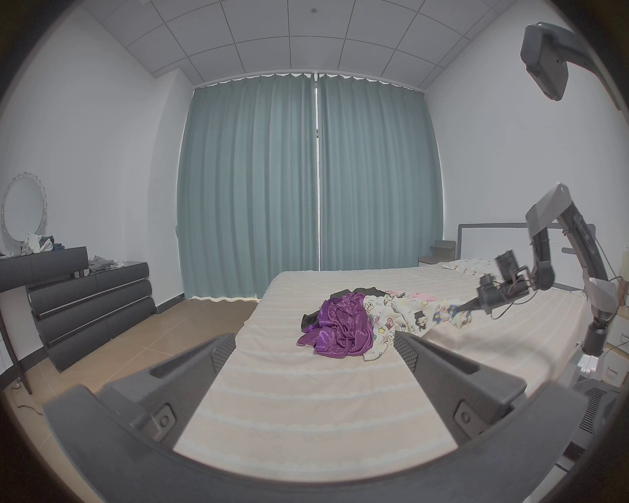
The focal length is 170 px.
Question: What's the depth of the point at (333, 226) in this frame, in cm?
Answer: About 180.3cm.

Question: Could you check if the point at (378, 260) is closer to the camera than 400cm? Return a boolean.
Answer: True

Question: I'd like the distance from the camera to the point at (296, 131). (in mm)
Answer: Estimated at 1657mm.

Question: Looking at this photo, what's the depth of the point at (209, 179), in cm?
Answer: Depth: 166.7cm.

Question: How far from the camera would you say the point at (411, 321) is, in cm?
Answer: Close to 49.4cm.

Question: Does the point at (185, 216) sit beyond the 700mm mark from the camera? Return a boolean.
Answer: True

